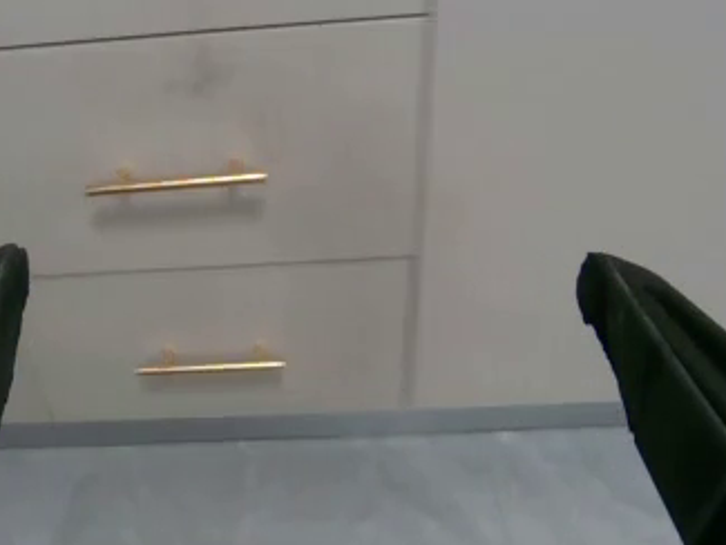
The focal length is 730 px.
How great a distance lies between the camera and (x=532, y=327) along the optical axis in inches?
33.93

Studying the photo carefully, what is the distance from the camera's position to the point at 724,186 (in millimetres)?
756

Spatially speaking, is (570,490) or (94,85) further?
(570,490)

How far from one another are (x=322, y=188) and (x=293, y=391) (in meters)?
0.305

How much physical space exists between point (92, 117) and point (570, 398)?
66.5 cm

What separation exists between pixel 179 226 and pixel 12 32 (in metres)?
0.230

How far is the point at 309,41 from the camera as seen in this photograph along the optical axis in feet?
1.964

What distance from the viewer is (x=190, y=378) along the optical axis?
861 mm

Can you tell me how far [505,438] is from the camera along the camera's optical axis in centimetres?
94.1

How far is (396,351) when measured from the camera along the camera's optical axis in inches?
33.94

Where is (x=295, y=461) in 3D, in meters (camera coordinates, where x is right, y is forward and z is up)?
(-0.086, 0.908, -0.234)

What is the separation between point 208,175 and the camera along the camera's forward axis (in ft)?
2.178

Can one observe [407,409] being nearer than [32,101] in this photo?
No

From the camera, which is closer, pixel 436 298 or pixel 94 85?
pixel 94 85

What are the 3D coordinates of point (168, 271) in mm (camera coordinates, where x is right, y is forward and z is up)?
(-202, 742, 1)

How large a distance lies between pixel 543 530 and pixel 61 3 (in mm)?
733

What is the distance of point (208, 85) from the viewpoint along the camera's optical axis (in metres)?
0.609

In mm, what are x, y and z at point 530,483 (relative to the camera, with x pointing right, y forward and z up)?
(192, 899, -249)

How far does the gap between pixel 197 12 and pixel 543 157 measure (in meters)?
0.339

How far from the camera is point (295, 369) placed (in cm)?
86.5

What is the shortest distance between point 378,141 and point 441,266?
0.171m
